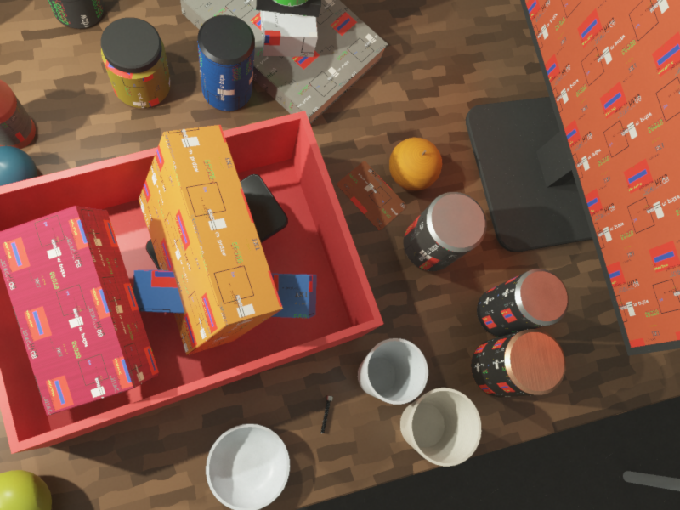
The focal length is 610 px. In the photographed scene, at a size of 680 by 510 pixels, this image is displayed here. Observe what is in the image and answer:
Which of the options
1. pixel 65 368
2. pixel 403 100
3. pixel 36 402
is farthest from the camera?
pixel 403 100

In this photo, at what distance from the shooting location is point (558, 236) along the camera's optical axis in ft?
2.780

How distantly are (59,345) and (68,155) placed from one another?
11.57 inches

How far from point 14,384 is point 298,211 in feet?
1.241

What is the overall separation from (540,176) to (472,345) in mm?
263

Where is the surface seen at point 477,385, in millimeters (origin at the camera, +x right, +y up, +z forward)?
(176, -167, 786)

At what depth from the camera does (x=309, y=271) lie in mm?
782

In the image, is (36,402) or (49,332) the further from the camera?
(36,402)

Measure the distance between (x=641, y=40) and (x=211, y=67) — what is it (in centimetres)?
47.0

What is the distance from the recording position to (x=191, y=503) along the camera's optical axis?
69.5cm

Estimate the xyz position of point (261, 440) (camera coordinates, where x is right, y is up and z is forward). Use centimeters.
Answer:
(-9.2, -21.7, 71.7)

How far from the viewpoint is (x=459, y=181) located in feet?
2.799

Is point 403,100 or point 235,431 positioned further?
point 403,100

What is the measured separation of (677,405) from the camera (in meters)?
1.728

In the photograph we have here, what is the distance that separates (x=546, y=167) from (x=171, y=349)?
0.557 metres

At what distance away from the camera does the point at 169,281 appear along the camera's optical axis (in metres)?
0.654

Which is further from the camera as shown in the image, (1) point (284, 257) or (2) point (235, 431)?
(1) point (284, 257)

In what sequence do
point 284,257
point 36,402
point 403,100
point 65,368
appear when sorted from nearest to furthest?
point 65,368
point 36,402
point 284,257
point 403,100

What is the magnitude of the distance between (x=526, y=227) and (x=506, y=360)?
0.757ft

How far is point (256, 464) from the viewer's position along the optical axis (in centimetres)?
71.3

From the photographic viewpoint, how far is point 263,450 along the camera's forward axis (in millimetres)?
718

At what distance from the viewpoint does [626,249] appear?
70.6cm

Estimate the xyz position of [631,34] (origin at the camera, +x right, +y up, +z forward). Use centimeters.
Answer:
(30.7, 23.2, 64.4)
